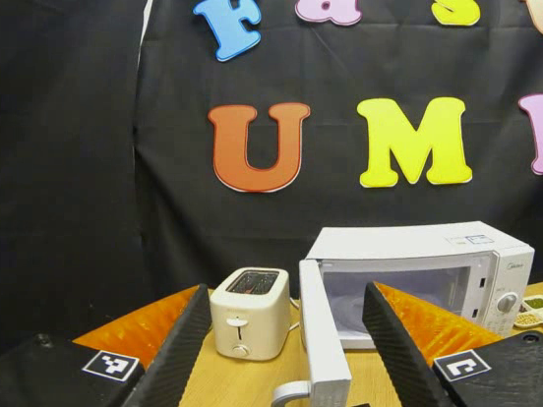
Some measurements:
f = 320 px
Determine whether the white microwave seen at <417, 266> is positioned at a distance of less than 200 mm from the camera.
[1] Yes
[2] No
[2] No
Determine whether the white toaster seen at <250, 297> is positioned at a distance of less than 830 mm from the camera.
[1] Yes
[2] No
[1] Yes
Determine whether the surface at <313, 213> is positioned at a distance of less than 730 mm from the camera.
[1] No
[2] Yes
[1] No
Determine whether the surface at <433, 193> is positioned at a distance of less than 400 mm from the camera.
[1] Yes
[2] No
[2] No
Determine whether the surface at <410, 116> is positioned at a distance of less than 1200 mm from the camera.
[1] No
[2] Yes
[2] Yes
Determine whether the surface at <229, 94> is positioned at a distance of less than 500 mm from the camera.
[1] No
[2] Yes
[1] No
